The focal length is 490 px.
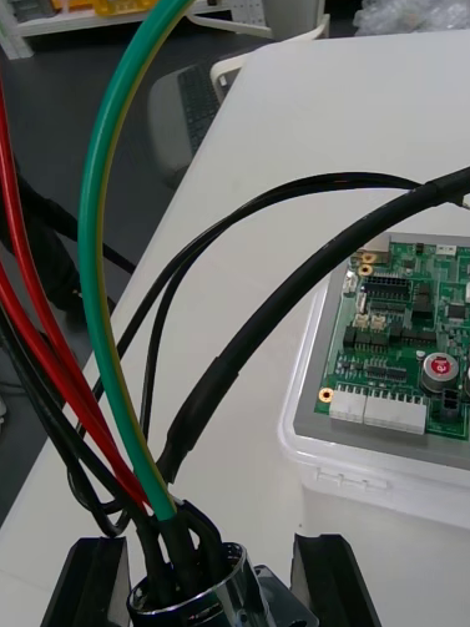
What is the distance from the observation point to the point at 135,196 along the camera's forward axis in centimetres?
204.9

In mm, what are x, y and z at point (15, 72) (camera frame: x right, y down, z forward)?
(-1340, -1472, 2979)

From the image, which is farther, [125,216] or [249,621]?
[125,216]

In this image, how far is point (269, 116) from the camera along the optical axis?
744 millimetres

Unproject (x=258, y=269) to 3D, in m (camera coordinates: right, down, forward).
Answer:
(0.027, -0.049, 0.561)

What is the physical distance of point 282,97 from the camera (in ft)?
2.518

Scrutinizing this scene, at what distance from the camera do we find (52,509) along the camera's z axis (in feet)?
1.456

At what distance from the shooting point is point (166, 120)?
1457mm

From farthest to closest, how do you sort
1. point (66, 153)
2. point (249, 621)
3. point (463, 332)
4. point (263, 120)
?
point (66, 153) → point (263, 120) → point (463, 332) → point (249, 621)

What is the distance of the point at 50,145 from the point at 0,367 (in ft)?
3.881

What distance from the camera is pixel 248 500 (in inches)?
15.94

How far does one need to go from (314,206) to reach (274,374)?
0.778ft

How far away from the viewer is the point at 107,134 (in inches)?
3.08

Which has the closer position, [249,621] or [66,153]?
[249,621]

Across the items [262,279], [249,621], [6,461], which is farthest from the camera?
[6,461]

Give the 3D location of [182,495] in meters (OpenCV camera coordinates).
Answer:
(-0.046, 0.159, 0.420)

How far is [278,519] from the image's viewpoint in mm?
390

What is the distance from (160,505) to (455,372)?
22.4 cm

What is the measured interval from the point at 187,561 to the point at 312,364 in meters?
0.230

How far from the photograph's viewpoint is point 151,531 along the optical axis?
3.43 inches

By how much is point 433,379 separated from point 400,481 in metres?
0.077

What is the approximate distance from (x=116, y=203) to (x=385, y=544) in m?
1.905

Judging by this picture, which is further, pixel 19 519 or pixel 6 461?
pixel 6 461
